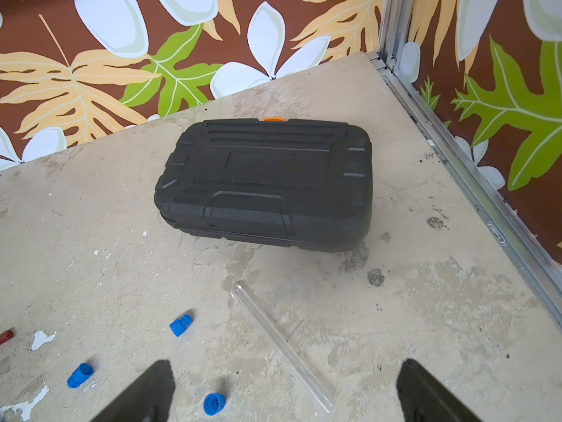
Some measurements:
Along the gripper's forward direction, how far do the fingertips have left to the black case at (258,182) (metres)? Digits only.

0.209

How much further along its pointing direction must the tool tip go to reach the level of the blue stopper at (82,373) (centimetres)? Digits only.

11.6

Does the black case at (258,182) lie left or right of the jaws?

left

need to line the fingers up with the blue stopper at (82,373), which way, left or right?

left

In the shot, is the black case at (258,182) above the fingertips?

yes

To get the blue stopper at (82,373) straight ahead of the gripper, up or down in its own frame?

down

